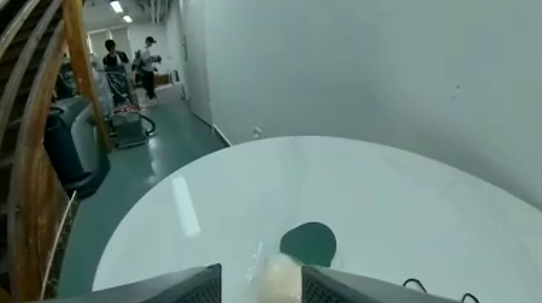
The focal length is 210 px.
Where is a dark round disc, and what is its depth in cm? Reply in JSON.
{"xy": [307, 244], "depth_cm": 21.7}
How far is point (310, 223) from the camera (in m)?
0.240
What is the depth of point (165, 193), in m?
0.306
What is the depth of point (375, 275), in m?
0.191
